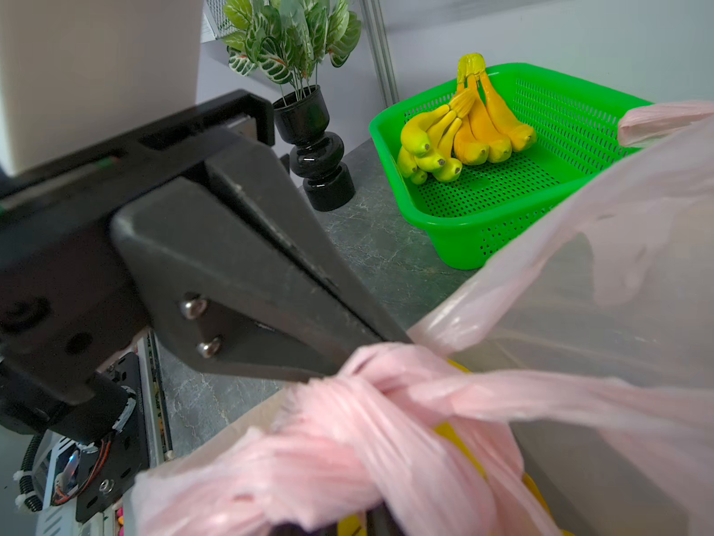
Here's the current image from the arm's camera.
<question>Which is nearer in depth, the point at (54, 183) or the point at (56, 407)?</question>
<answer>The point at (54, 183)</answer>
<question>Which is nearer in depth, the point at (74, 281) or the point at (43, 441)?</question>
<answer>The point at (74, 281)</answer>
<question>Which is nearer in depth, the point at (27, 161) or the point at (514, 142)?</question>
<answer>The point at (27, 161)</answer>
<question>The point at (87, 155) closer than 14cm to the lens?</question>
<answer>Yes</answer>
